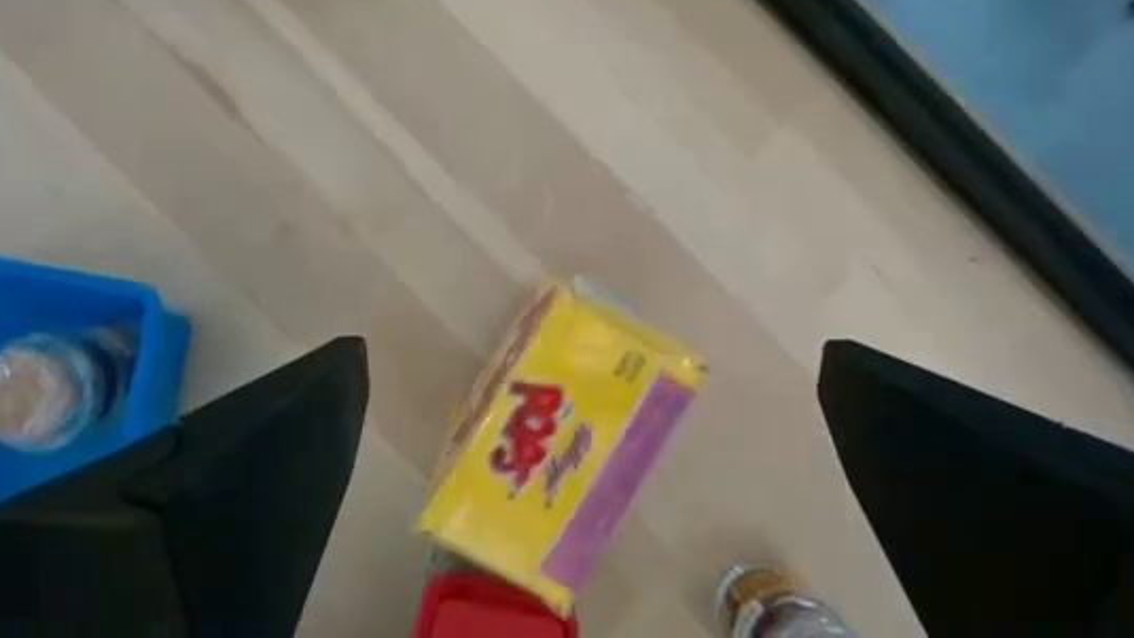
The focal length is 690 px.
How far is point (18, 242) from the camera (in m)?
0.27
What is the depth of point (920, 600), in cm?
8.4
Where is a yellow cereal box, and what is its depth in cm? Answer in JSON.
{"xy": [586, 386], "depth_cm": 16.0}
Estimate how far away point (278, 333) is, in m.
0.28
